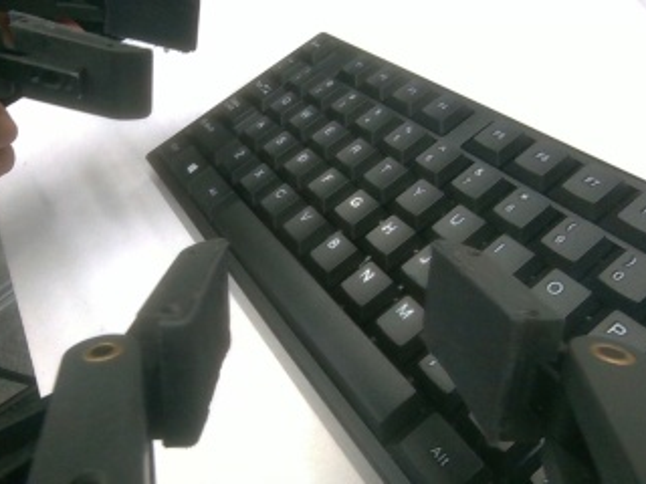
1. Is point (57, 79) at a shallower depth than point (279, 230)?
Yes
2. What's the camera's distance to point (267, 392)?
Close to 0.159 meters.
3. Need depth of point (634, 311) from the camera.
0.130 meters, roughly.
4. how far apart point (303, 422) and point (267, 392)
Somewhere around 0.018 meters.
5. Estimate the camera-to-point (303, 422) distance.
About 0.150 meters.
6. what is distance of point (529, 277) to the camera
0.144 meters, roughly.
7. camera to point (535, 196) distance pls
0.156 meters, roughly.
